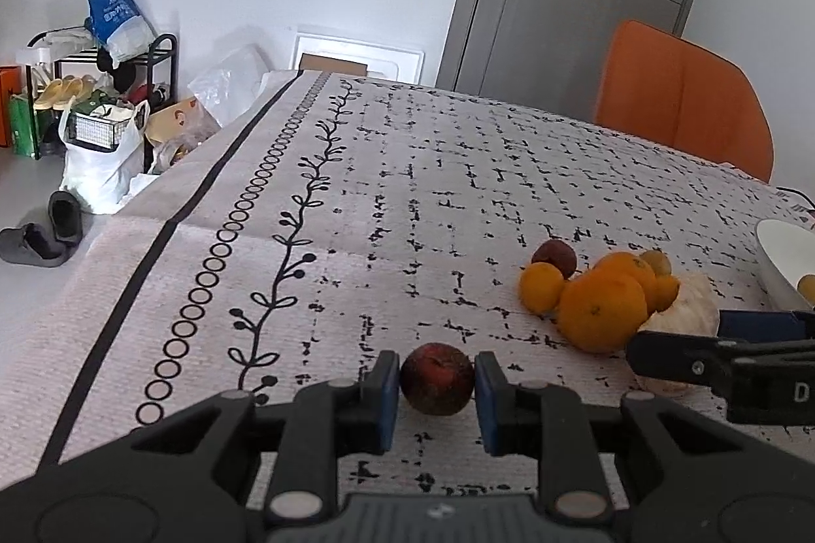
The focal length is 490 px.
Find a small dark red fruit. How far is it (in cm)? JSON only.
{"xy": [436, 377], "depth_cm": 13.7}
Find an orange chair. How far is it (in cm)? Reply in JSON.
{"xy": [683, 106], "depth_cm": 85.5}
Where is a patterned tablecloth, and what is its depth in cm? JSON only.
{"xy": [380, 217], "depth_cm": 27.4}
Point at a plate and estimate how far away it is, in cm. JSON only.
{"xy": [791, 243], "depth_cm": 35.6}
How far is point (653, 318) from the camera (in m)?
0.213
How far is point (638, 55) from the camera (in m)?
0.766
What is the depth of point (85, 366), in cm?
14.4
